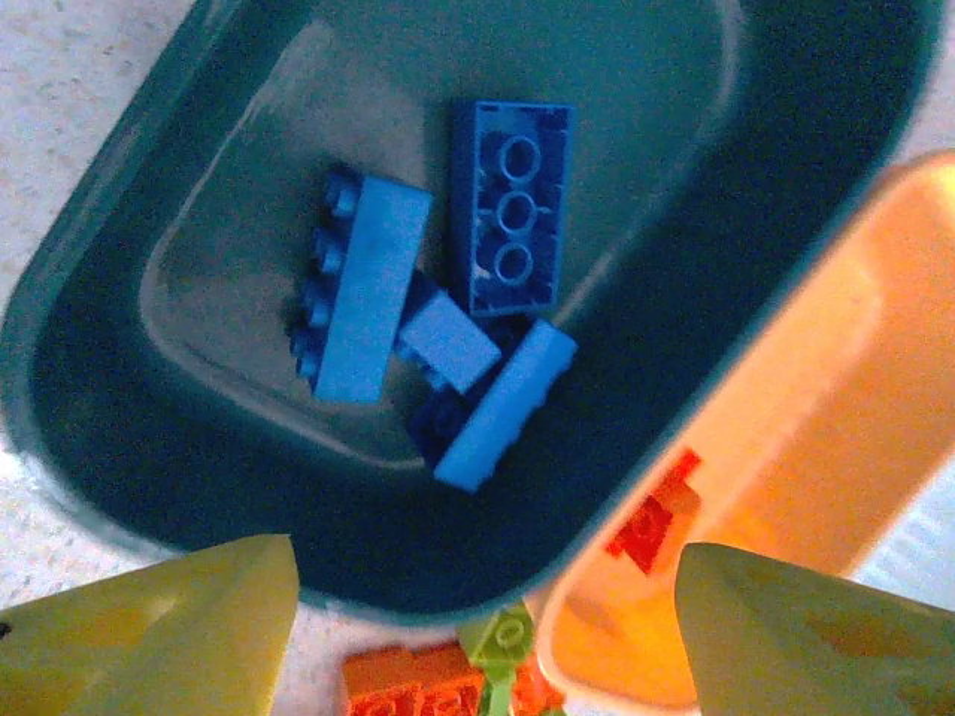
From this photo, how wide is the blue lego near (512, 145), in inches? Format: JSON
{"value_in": 1.4}

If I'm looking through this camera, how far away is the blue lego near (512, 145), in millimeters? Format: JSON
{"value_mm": 174}

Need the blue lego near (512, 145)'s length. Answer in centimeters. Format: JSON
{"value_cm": 6.3}

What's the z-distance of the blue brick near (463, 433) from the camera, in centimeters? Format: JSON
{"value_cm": 19.2}

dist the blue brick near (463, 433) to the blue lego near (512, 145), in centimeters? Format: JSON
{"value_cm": 9.2}

